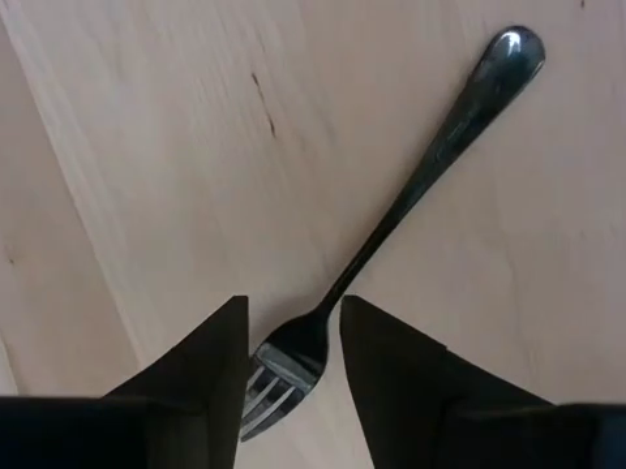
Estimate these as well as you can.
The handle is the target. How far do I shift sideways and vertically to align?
Right 7.1 centimetres and up 6.4 centimetres.
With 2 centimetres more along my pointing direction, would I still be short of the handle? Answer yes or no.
Yes.
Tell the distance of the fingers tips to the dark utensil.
About 4.3 centimetres.
